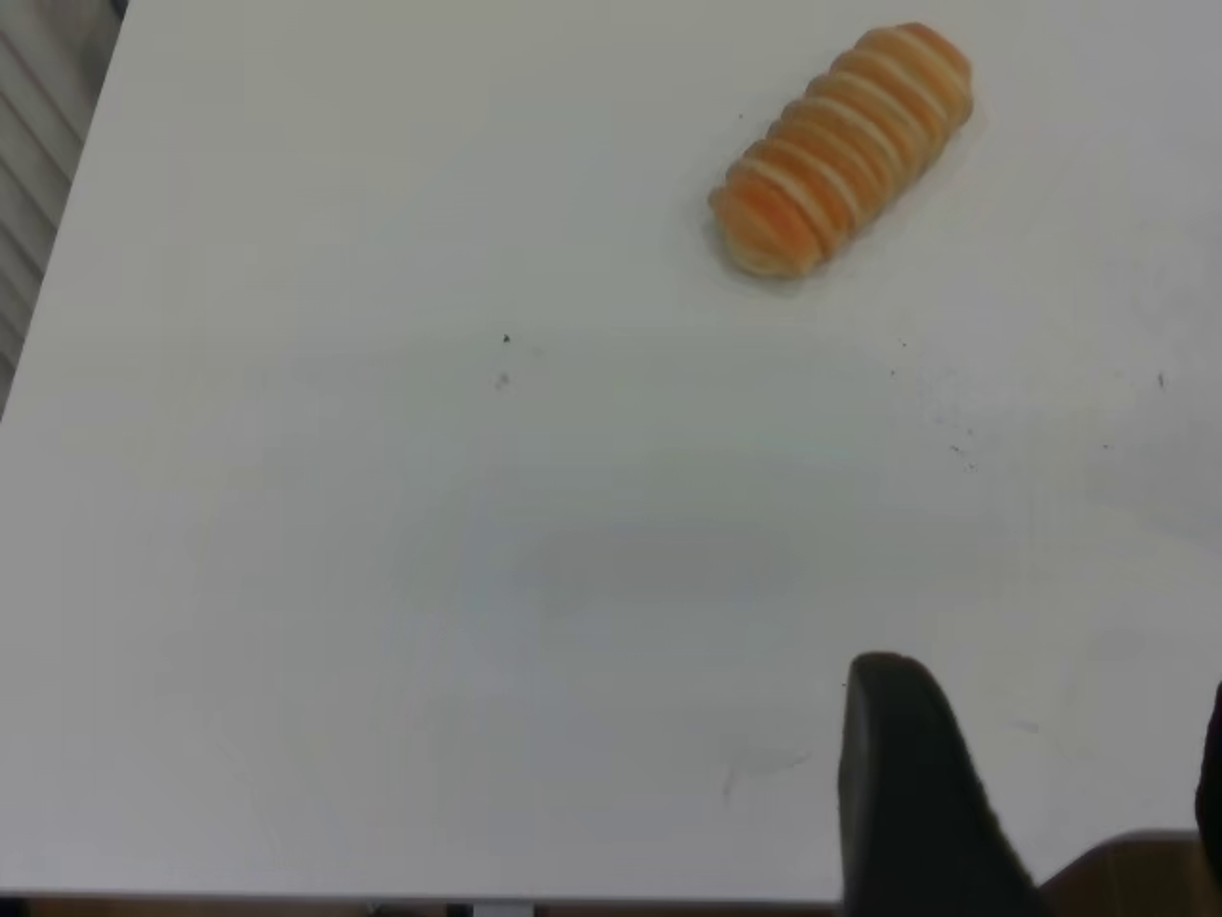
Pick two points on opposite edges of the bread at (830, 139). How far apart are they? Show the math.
Actual size ≈ 6.0 cm
Endpoints: (794, 103), (890, 199)
Apparent size = √((890 − 794)² + (199 − 103)²) = 136 px
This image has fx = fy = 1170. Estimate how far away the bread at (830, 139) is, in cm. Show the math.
Depth = focal length × actual size / apparent size = 1170 × 6.0 / 136 = 51.6 cm
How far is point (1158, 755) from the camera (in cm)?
42.0
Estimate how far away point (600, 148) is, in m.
0.556
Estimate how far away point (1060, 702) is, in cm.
43.0
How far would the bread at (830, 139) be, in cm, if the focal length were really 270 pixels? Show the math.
Depth = focal length × actual size / apparent size = 270 × 6.0 / 136 = 11.9 cm
